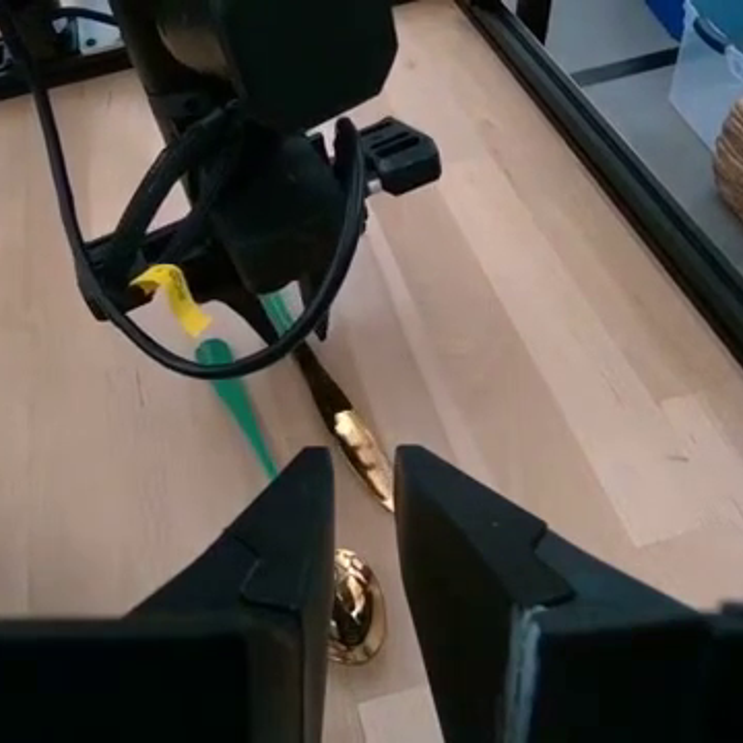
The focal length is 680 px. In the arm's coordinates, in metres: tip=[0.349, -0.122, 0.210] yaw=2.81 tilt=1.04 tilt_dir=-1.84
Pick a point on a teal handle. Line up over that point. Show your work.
Teal handle: at (240, 401)
Spot straight below the gripper: (384, 738)
Offset right in the picture ≈ -0.066 m
Offset up in the picture ≈ 0.168 m
Picture right, in the arm's axes = (cos(yaw), sin(yaw)) = (cos(2.81), sin(2.81)) = (-0.946, 0.326)
Picture up, in the arm's axes = (-sin(yaw), cos(yaw)) = (-0.326, -0.946)
Move = offset right × picture right + offset up × picture up = -0.066 × (-0.946, 0.326) + 0.168 × (-0.326, -0.946) = (0.008, -0.180) m
New position = tip + move = (0.349, -0.122) + (0.008, -0.180) = (0.357, -0.302) m
Distance to move = √(0.008² + (-0.180)²) = 0.180 m
Lined up to begin with (within 0.02 m)? 0.180 ≥ 0.02, so no
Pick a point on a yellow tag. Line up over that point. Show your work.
Yellow tag: at (166, 277)
Spot straight below the gripper: (384, 738)
Offset right in the picture ≈ -0.080 m
Offset up in the picture ≈ 0.163 m
Picture right, in the arm's axes = (cos(yaw), sin(yaw)) = (cos(2.81), sin(2.81)) = (-0.946, 0.326)
Picture up, in the arm's axes = (-sin(yaw), cos(yaw)) = (-0.326, -0.946)
Move = offset right × picture right + offset up × picture up = -0.080 × (-0.946, 0.326) + 0.163 × (-0.326, -0.946) = (0.023, -0.180) m
New position = tip + move = (0.349, -0.122) + (0.023, -0.180) = (0.372, -0.302) m
Distance to move = √(0.023² + (-0.180)²) = 0.181 m
Lined up to begin with (within 0.02 m)? 0.181 ≥ 0.02, so no
